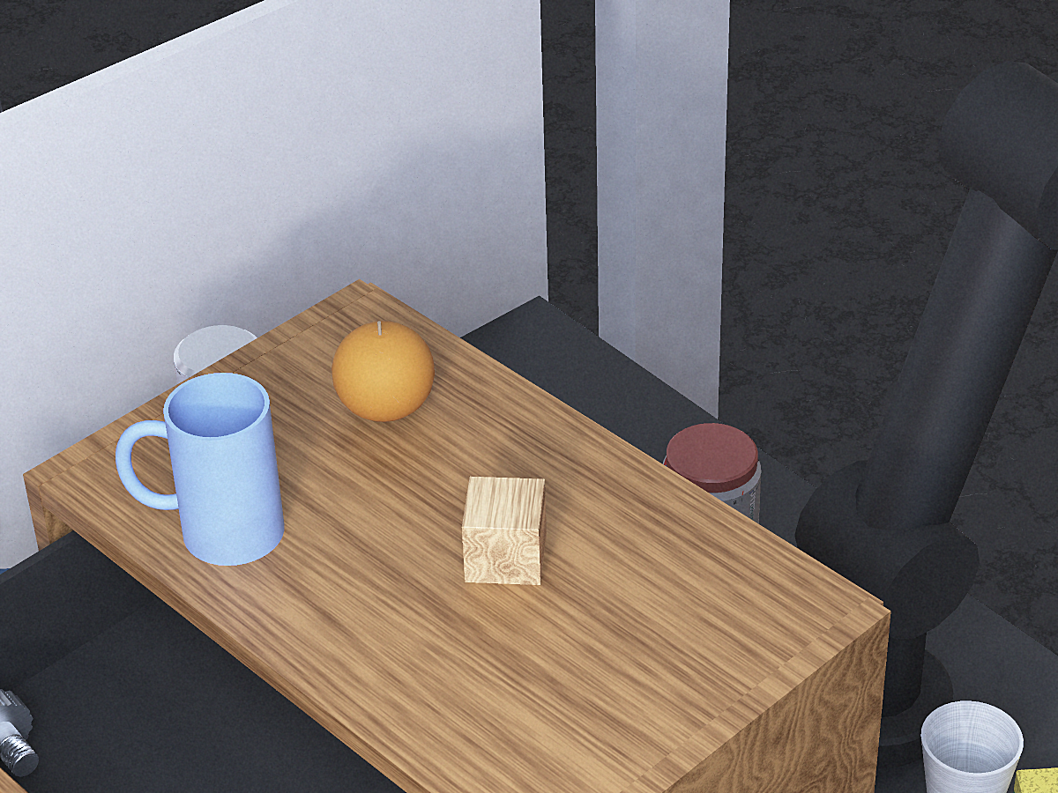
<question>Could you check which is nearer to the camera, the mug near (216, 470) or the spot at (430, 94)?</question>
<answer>mug near (216, 470)</answer>
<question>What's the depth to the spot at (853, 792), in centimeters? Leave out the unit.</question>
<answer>163</answer>
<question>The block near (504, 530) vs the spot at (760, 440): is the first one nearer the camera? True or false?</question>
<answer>true</answer>
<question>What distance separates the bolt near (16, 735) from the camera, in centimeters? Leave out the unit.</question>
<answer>163</answer>
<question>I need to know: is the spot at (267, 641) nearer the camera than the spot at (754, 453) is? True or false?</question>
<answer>true</answer>
